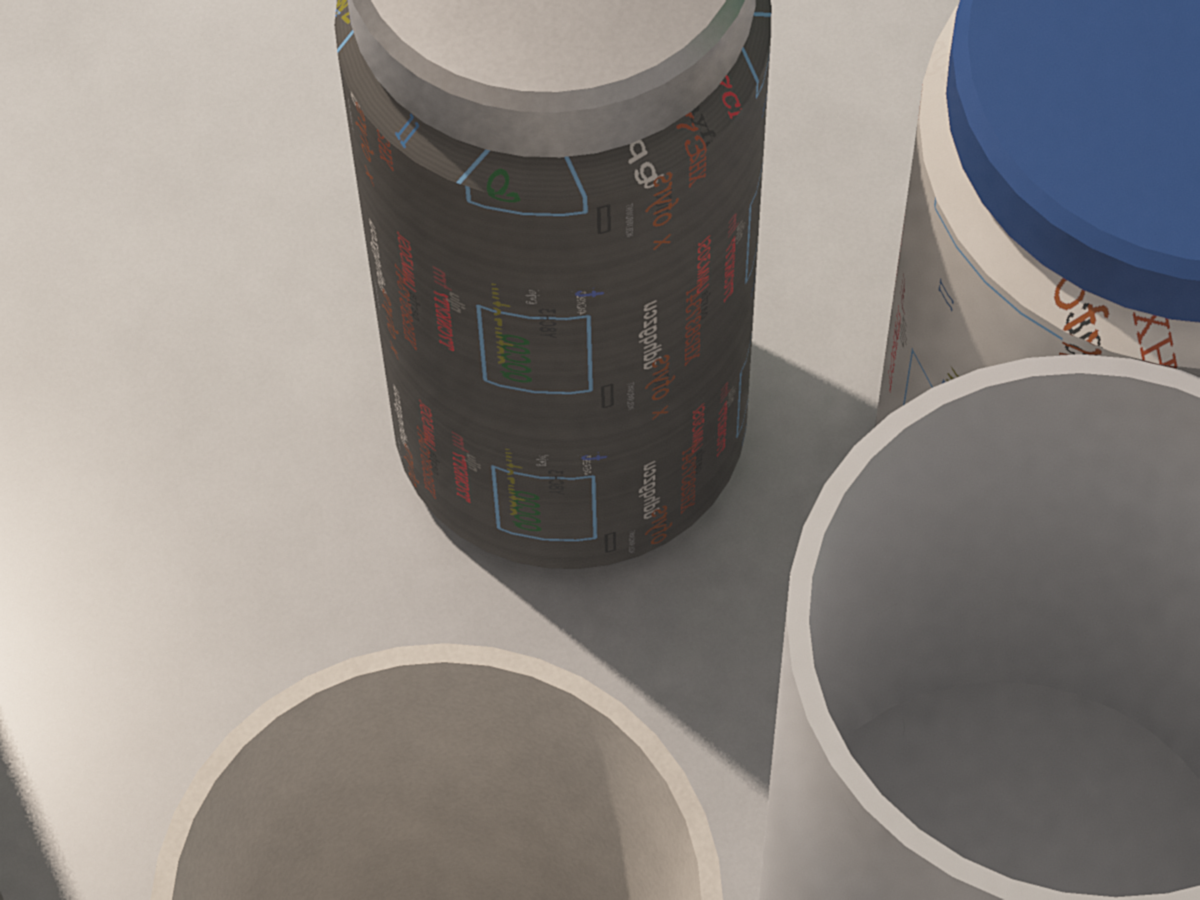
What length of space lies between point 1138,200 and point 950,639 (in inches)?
4.31

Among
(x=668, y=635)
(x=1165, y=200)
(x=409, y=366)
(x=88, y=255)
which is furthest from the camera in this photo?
(x=88, y=255)

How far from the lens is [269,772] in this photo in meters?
0.455

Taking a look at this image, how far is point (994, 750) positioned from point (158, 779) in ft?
0.469

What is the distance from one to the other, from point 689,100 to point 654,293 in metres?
0.042

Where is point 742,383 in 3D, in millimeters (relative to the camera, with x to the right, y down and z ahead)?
(24, -11, 523)

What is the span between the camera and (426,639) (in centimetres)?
53.9

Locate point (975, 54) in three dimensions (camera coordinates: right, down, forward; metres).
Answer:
(0.053, -0.056, 0.437)

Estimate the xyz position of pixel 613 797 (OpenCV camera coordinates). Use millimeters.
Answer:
(2, 52, 461)

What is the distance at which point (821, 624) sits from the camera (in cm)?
45.7

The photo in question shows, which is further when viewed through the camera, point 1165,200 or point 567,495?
point 567,495

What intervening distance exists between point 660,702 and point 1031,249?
0.132 m

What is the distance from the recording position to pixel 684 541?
0.548m

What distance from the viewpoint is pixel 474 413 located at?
19.51 inches

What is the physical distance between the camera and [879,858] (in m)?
0.413

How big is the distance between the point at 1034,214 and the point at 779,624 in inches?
5.19

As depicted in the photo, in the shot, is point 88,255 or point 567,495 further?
point 88,255

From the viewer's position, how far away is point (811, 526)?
424mm

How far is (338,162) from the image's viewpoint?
58.6 cm

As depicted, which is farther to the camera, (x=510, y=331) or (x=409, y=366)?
(x=409, y=366)

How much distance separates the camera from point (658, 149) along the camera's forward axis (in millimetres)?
434

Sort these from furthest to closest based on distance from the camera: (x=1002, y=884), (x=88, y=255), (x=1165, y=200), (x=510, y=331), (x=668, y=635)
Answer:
1. (x=88, y=255)
2. (x=668, y=635)
3. (x=510, y=331)
4. (x=1165, y=200)
5. (x=1002, y=884)

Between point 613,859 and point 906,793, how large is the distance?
0.224 feet
